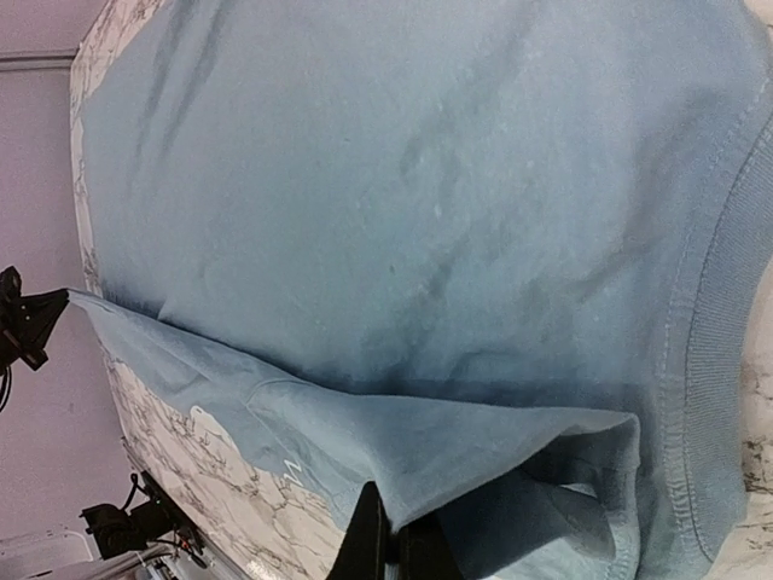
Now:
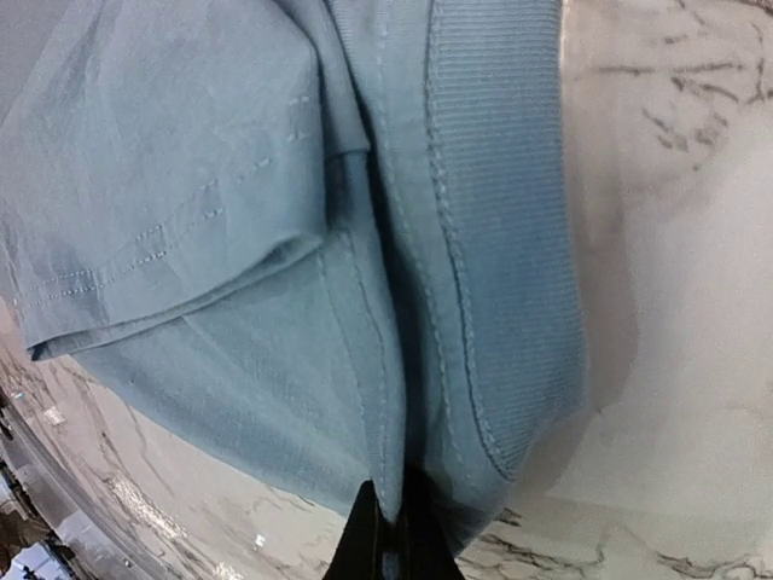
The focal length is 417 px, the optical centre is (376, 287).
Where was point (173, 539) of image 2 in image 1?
out of view
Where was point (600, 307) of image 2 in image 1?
out of view
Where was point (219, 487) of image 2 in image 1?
out of view
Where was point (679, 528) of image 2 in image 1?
out of view
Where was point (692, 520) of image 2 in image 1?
out of view
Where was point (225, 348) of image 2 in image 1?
out of view
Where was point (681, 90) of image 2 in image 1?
[765, 530]
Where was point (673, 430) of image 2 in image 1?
out of view
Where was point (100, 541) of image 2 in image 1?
out of view
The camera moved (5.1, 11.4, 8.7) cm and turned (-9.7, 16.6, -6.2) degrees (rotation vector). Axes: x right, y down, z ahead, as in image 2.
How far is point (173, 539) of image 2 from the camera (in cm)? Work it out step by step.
In image 1: out of view, so can't triangulate
Depth by eye: about 19.0 cm
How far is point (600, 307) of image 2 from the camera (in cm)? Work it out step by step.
In image 1: out of view, so can't triangulate
Depth by eye: about 6.5 cm
